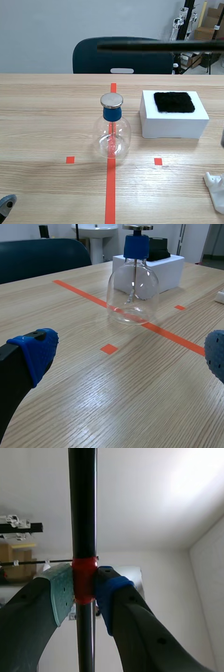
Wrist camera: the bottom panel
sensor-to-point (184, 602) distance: 2.74 meters
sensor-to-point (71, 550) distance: 2.64 meters
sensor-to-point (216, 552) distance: 2.40 meters
